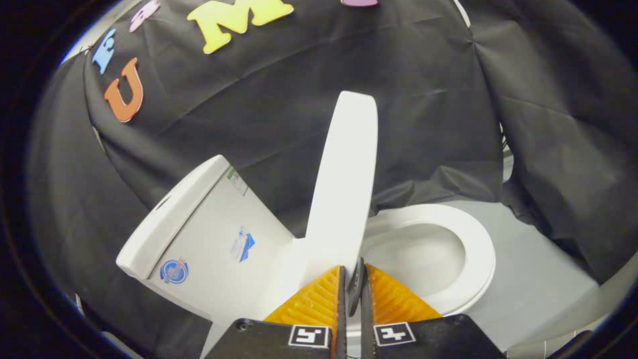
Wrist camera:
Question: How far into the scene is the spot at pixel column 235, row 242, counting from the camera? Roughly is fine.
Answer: 0.42 meters

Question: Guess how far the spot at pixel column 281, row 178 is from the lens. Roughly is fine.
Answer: 1.09 meters

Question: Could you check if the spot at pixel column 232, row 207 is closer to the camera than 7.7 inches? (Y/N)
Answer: N

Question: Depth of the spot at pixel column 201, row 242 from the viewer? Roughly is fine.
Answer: 0.35 meters

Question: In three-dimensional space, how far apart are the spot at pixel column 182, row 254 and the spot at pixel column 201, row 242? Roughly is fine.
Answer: 0.06 meters

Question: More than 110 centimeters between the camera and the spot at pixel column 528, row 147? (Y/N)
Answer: N

